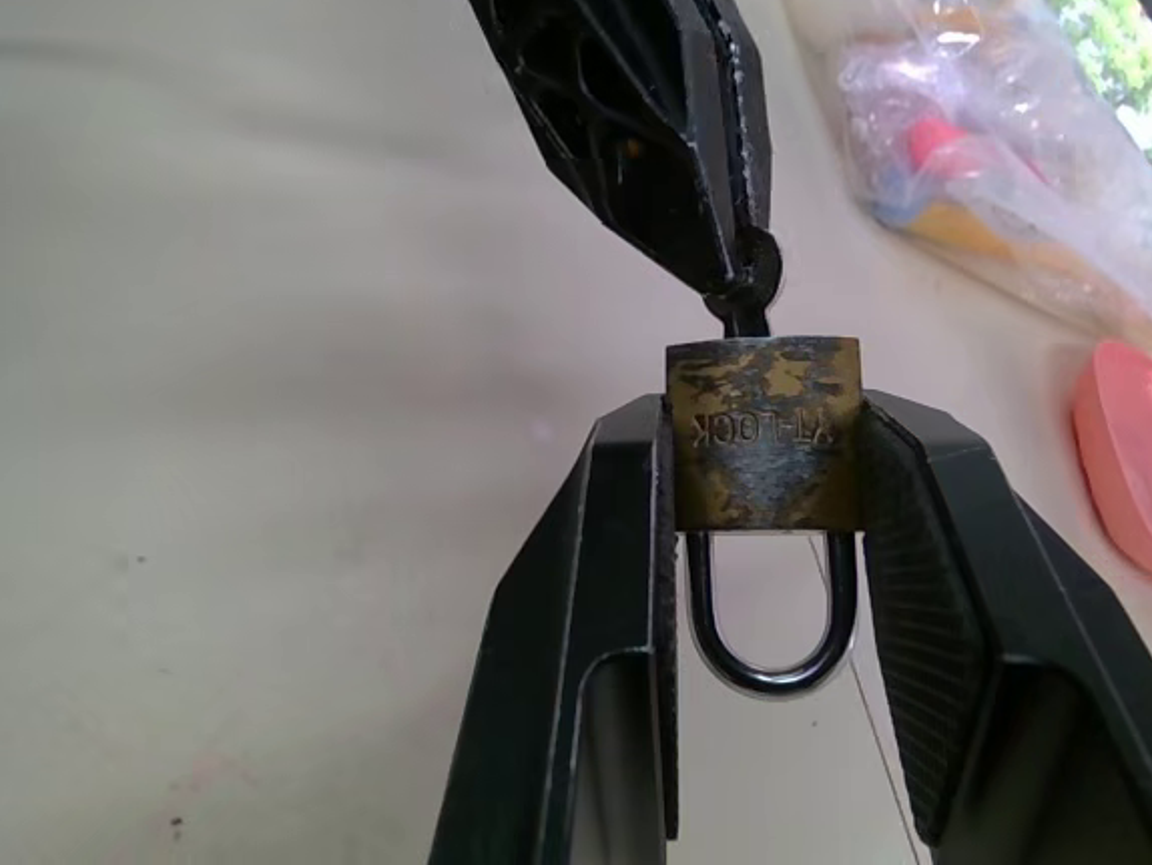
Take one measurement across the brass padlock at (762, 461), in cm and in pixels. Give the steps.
Physical span ≈ 2.3 cm
Edge pixels: (761, 529), (764, 339)
Apparent span = sqrt((764 - 761)^2 + (529 - 339)^2) = 190 px
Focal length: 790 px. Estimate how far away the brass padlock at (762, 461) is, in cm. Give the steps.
Depth = focal length * physical span / apparent span = 790 * 2.3 / 190 = 9.6 cm
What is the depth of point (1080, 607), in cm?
6.0
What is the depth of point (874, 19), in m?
0.459
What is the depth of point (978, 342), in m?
0.436
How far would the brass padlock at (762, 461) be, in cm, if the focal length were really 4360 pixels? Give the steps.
Depth = focal length * physical span / apparent span = 4360 * 2.3 / 190 = 52.8 cm
